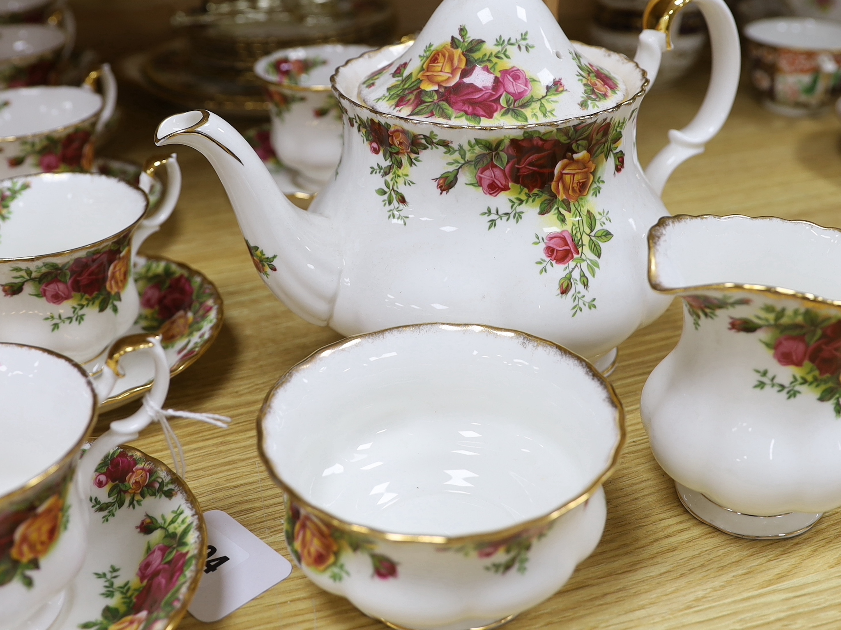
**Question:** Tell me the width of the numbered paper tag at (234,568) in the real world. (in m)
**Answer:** I'd put it at 0.036 metres.

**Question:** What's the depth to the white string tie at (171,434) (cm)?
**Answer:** Roughly 54.6 centimetres from the viewpoint.

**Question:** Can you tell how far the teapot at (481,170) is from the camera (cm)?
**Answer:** 56.0 centimetres from the camera.

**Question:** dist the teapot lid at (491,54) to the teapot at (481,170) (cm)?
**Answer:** Approximately 4.9 centimetres.

